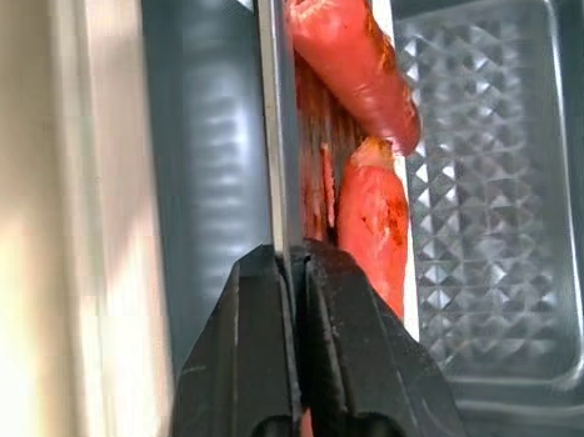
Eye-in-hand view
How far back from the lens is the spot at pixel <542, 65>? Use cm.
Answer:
~26.7 cm
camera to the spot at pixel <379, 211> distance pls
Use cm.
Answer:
~13.5 cm
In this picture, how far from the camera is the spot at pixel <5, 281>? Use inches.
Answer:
~6.2 in
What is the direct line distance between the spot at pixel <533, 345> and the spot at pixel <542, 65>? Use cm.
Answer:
~14.8 cm
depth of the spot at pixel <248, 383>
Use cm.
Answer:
~6.1 cm
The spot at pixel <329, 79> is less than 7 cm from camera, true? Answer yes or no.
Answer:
No
